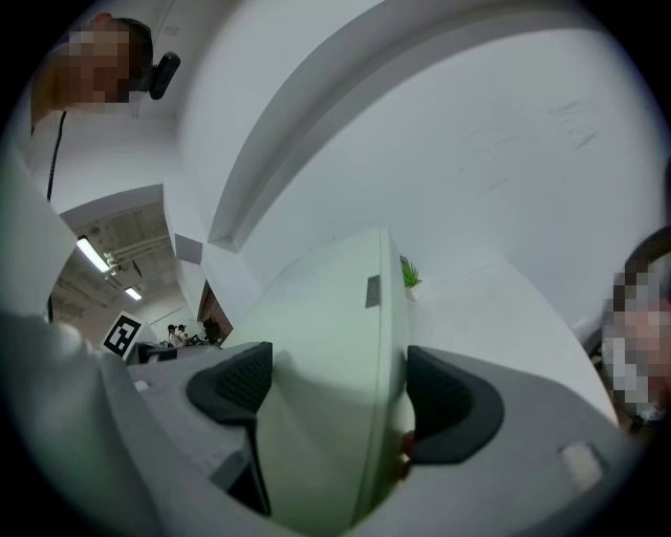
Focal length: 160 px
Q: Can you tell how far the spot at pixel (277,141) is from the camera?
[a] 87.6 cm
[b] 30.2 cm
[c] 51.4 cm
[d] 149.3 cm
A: c
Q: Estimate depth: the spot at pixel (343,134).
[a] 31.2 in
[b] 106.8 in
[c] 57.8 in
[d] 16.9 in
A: d
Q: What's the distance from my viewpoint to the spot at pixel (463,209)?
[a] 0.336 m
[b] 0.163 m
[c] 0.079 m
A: a
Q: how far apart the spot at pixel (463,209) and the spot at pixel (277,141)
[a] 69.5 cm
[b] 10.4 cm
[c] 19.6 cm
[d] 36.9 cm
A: a
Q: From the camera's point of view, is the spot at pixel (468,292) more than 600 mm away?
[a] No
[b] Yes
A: a
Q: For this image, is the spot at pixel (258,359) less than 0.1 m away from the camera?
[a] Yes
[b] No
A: a
